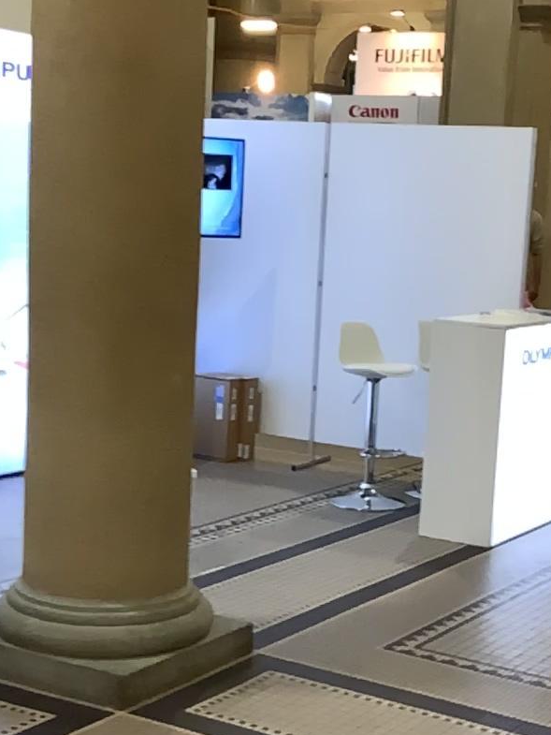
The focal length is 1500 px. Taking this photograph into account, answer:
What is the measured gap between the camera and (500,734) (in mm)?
4342

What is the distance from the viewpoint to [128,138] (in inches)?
176

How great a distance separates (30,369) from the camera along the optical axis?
457 cm

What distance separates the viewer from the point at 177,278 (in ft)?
15.1

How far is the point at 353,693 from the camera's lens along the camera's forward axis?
4.65m

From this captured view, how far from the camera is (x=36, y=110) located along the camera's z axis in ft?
14.6

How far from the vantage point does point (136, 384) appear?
4581 millimetres

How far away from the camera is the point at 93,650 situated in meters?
4.55

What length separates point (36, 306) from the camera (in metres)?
4.53
